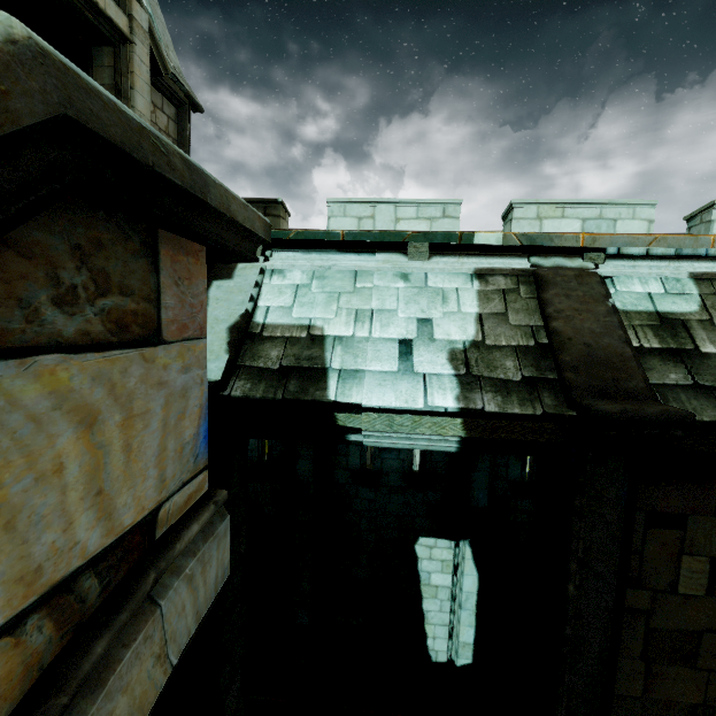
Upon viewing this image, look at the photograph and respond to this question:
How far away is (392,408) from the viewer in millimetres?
3293

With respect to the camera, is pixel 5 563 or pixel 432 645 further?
pixel 432 645

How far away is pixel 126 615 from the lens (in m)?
1.41

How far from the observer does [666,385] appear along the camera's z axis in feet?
10.4

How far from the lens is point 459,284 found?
393 cm

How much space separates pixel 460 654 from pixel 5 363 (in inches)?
369

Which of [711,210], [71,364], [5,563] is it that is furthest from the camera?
[711,210]

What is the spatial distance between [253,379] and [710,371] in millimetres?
4065

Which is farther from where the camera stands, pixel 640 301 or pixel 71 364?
pixel 640 301

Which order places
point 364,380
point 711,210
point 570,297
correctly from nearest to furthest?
point 364,380, point 570,297, point 711,210

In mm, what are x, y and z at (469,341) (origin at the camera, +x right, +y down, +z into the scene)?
(1082, -159, 3567)

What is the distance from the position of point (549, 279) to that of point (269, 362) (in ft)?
9.84

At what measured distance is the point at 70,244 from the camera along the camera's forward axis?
1.24 m

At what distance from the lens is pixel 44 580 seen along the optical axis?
47.1 inches

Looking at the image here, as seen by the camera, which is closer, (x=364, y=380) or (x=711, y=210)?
(x=364, y=380)

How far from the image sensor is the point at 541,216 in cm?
674

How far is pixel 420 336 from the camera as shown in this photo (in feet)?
11.9

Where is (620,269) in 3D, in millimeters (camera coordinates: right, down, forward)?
(2784, -943, 3905)

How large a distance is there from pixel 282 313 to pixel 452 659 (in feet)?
27.0

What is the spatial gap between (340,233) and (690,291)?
366cm

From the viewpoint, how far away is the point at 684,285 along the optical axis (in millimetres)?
3757

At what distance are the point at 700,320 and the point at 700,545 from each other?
2.09m

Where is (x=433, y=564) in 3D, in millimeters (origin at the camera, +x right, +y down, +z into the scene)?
(1582, 4307, 7649)
